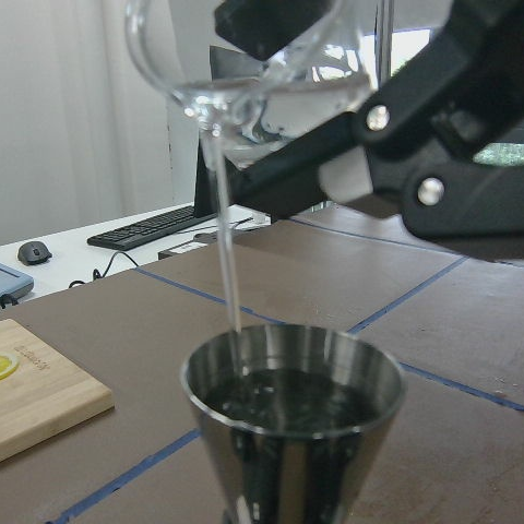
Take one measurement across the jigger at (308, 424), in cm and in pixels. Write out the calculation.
Physical size ≈ 4.7 cm
Opposite edges: (198, 424), (390, 424)
Apparent size = 390 − 198 = 192 px
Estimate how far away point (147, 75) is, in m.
0.12
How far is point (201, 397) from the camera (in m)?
0.14
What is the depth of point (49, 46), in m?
2.57
